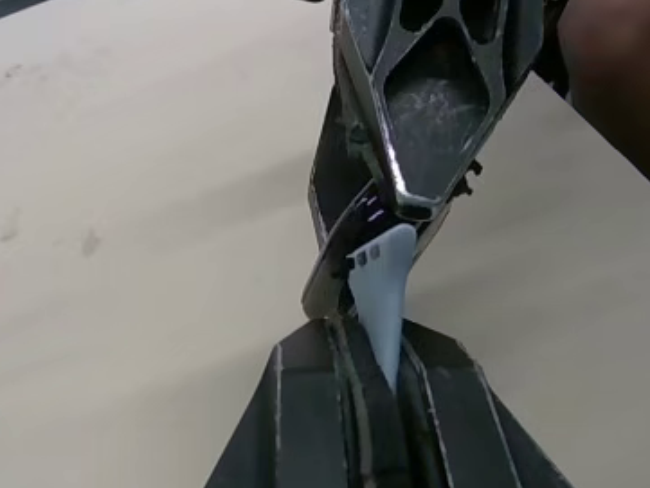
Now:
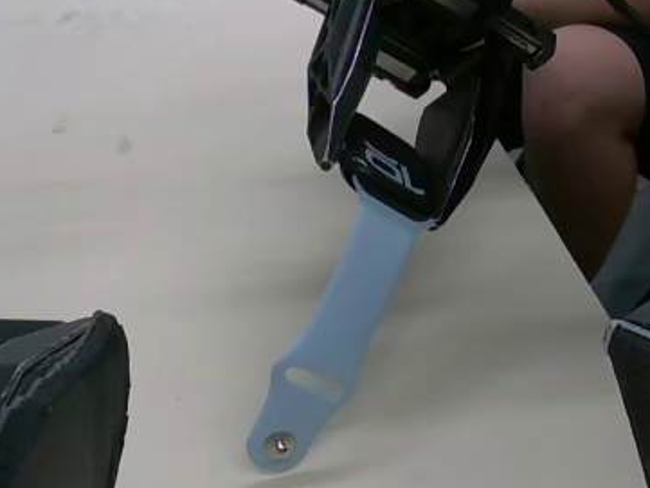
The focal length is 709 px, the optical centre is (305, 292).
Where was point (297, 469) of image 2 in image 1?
out of view
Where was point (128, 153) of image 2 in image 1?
[96, 255]
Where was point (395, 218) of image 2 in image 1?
moved
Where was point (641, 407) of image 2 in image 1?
on the gripper
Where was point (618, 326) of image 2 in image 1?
on the gripper
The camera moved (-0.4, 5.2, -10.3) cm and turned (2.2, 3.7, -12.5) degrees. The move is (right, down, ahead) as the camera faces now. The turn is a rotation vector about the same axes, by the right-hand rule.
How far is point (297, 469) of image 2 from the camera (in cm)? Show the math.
In image 1: out of view, so can't triangulate
Estimated depth: about 22.0 cm
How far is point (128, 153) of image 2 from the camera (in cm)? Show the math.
In image 1: (96, 255)
Lens distortion: small
With the camera's turn undone = (96, 255) rotated by (-2.2, -3.7, 12.5) degrees = (57, 231)
Parallax in y = 231 - 153 = 78 px
Pixels from centre = 231 - 292 = -61 px
Depth = (focal length * move down - pixels from centre * move ahead) / parallax = (709 * 5.2 - (-61) * (-10.3)) / 78 = (3686.8 - 628.3) / 78 = 3058.5 / 78 = 39.2 cm
